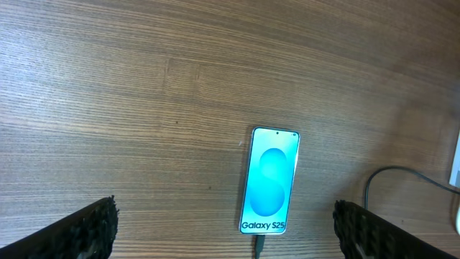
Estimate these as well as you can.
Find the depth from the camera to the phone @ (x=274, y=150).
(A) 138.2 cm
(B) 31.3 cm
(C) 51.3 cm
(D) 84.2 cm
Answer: B
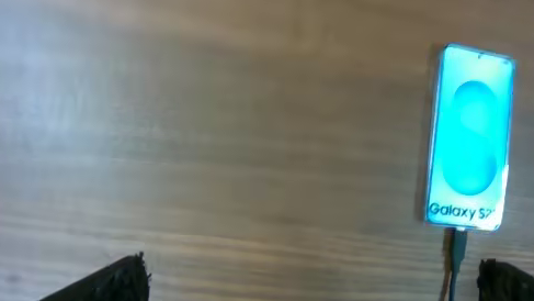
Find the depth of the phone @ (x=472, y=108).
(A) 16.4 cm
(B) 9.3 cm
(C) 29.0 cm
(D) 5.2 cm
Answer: C
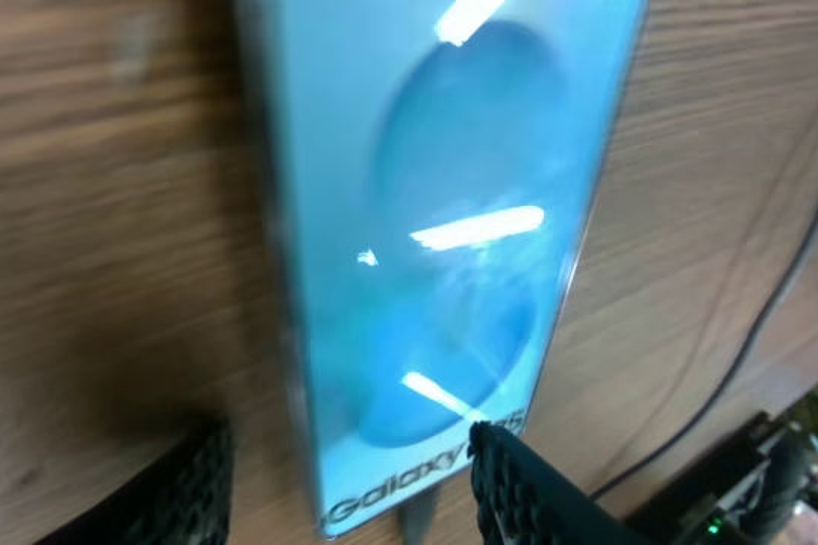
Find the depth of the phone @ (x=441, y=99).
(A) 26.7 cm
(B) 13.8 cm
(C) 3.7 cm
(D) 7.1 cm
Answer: D
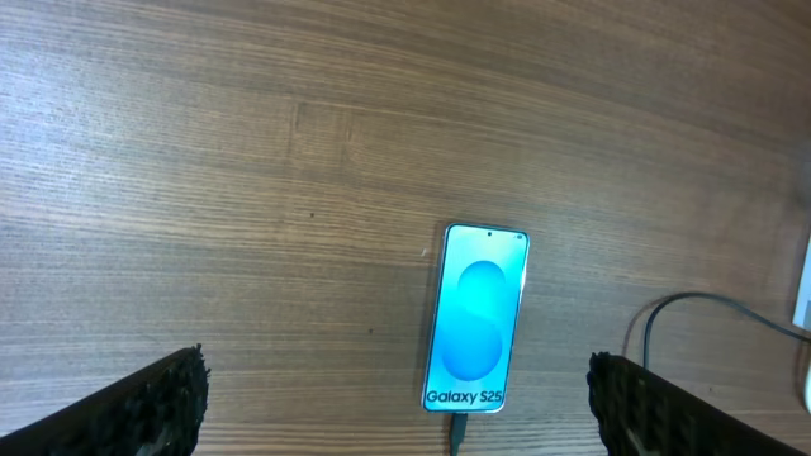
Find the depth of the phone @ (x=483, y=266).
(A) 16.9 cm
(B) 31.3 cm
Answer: B
